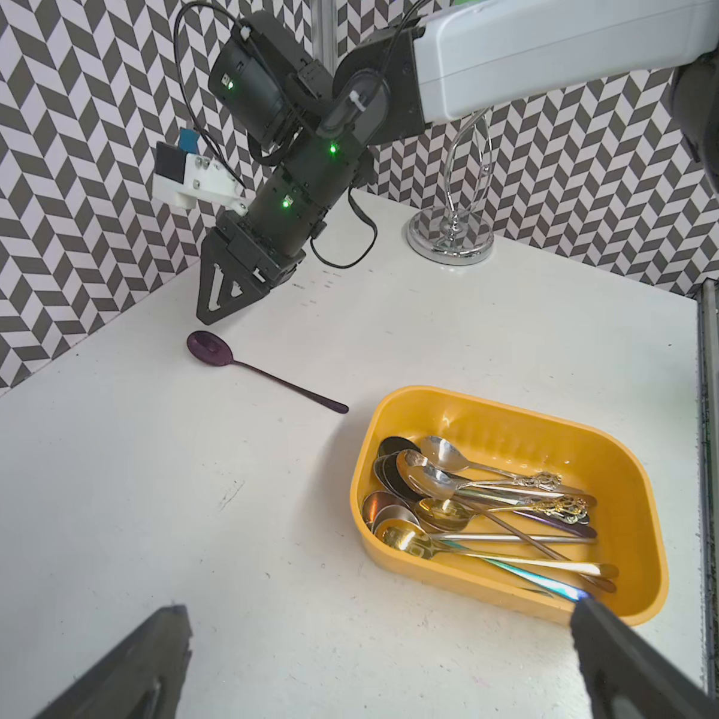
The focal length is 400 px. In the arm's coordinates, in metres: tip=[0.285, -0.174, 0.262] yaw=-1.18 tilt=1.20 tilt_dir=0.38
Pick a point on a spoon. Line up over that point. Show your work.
Spoon: at (267, 377)
Where the gripper would land: (344, 715)
Error right in the picture ~ -0.093 m
Error up in the picture ~ 0.296 m
Picture right, in the arm's axes = (cos(yaw), sin(yaw)) = (cos(-1.18), sin(-1.18)) = (0.381, -0.925)
Picture up, in the arm's axes = (-sin(yaw), cos(yaw)) = (0.925, 0.381)
Move = error right * picture right + error up * picture up = -0.093 * (0.381, -0.925) + 0.296 * (0.925, 0.381) = (0.238, 0.199) m
New position = tip + move = (0.285, -0.174) + (0.238, 0.199) = (0.523, 0.025) m
Distance to move = sqrt(0.238**2 + 0.199**2) = 0.310 m
Already lined up (within 0.02 m)? 0.310 >= 0.02, so no
